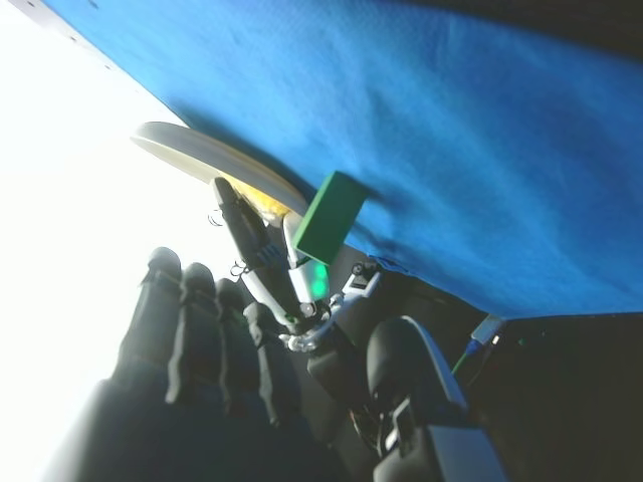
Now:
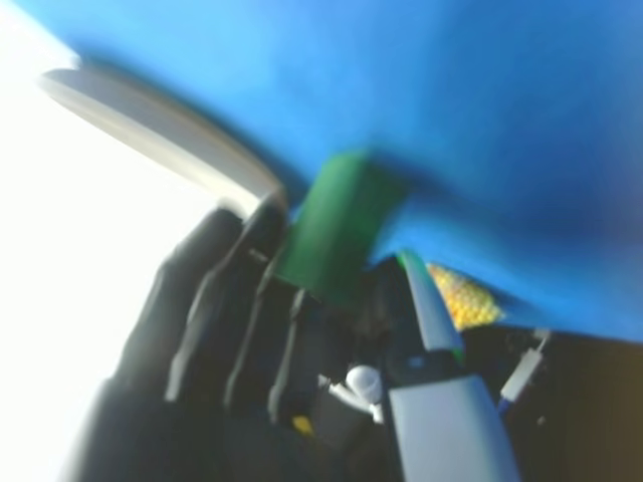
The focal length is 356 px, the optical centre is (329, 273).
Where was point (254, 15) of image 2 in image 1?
[280, 84]
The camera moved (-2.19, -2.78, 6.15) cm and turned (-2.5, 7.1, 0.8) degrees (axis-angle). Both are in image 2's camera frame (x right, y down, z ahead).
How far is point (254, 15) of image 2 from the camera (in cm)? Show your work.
In image 1: (280, 84)
Lens distortion: too large to triangulate
Depth by eye ≈ 7.0 cm
